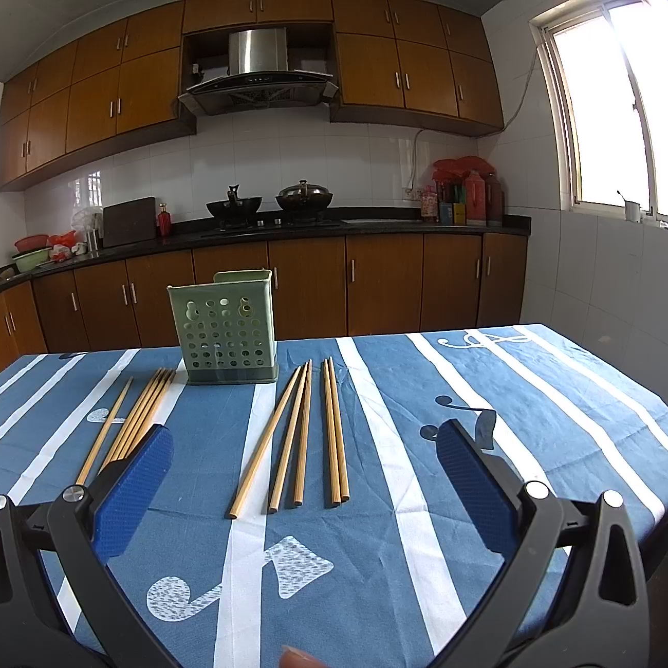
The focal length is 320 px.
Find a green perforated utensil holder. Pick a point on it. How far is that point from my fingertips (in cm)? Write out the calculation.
Where the fingertips would meet: at (308, 421), depth ≈ 12.9 cm
Green perforated utensil holder: at (224, 326), depth ≈ 39.7 cm
Forward = object depth - fingertip depth = 39.7 - 12.9 = 26.8 cm
Right of the fingertips ≈ -10.4 cm
Down from the fingertips ≈ -4.6 cm
Distance = √(forward² + right² + down²) = √(26.8² + (-10.4)² + (-4.6)²) = 29.1 cm
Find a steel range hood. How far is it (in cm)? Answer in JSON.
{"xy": [259, 79], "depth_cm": 126.1}
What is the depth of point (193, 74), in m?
1.448
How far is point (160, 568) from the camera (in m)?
0.168
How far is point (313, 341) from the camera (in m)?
0.554
